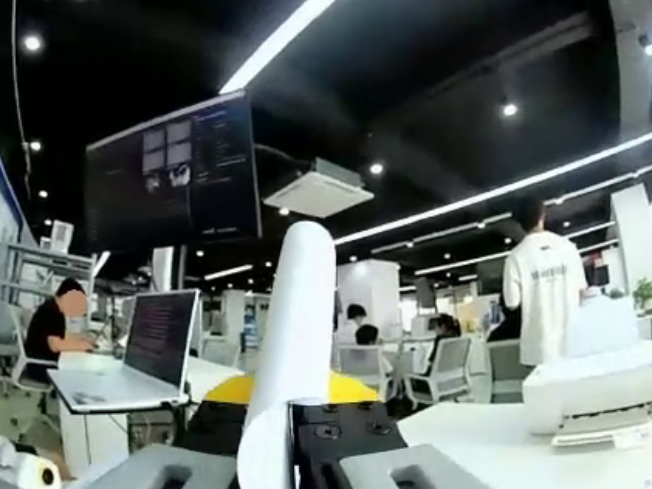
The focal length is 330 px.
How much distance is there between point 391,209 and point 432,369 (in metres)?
2.717

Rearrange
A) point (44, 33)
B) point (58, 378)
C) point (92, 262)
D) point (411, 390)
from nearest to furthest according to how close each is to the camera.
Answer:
point (58, 378), point (44, 33), point (411, 390), point (92, 262)

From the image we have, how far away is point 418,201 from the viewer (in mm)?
4516

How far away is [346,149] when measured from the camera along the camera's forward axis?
335.0cm

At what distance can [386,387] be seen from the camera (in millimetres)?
2650

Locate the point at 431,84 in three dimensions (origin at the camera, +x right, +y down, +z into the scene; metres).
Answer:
(0.935, -1.340, 2.453)

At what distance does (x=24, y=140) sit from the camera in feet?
7.812

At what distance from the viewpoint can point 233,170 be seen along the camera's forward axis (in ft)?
2.274

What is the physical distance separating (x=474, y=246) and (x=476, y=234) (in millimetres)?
240

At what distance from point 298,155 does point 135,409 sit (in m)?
3.233

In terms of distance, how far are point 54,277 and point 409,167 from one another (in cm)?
547.5

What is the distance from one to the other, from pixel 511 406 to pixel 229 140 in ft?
3.712

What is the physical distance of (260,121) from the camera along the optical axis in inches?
113.38

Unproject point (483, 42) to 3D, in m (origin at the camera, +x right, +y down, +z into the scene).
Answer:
(1.286, -1.521, 1.970)

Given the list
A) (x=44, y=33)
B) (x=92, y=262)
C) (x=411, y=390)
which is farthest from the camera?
(x=92, y=262)

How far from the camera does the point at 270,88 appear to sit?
2480 mm

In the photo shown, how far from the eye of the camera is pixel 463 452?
56.9 centimetres

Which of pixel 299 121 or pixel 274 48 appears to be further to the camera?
pixel 299 121

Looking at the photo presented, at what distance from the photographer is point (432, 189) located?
418.3 centimetres

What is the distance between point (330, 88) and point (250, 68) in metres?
0.952

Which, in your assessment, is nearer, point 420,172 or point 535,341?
point 535,341

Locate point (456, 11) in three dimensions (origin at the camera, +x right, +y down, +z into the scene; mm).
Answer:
(975, -1594, 1732)

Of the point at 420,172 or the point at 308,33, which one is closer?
the point at 308,33
